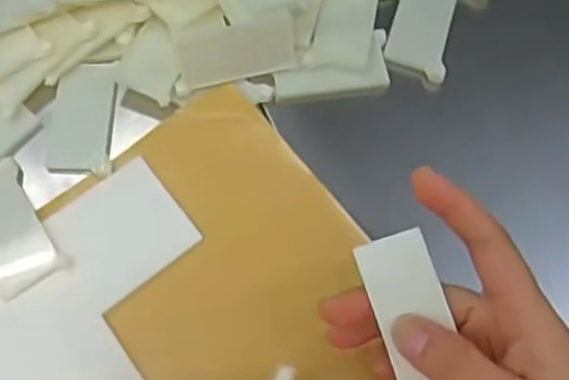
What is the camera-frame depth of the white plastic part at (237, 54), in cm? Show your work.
Edge pixels: (180, 63), (294, 37)
Actual span across the view ≈ 7.1 cm
Apparent span = sqrt((294 - 180)^2 + (63 - 37)^2) = 117 px
Focal length ≈ 650 px
Depth = focal length * actual span / apparent span = 650 * 7.1 / 117 = 39.4 cm
